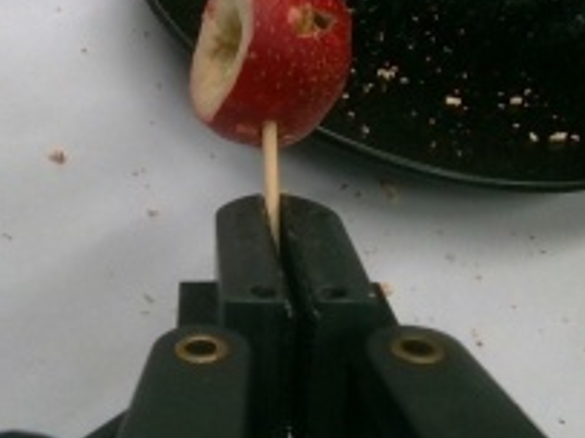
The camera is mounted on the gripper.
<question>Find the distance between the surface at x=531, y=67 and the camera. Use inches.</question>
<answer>9.2 inches</answer>
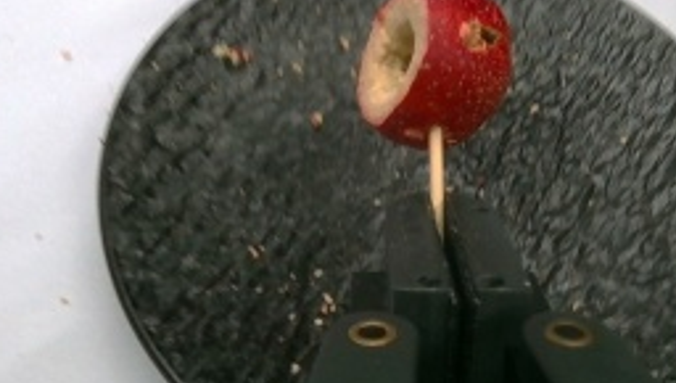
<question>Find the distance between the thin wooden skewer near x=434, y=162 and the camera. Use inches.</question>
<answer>4.3 inches</answer>
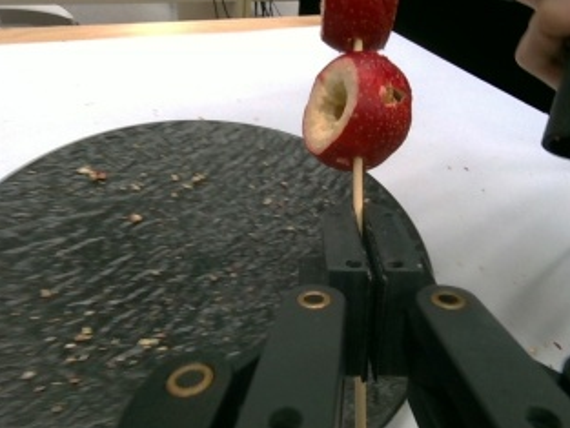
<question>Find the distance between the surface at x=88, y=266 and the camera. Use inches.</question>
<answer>7.1 inches</answer>
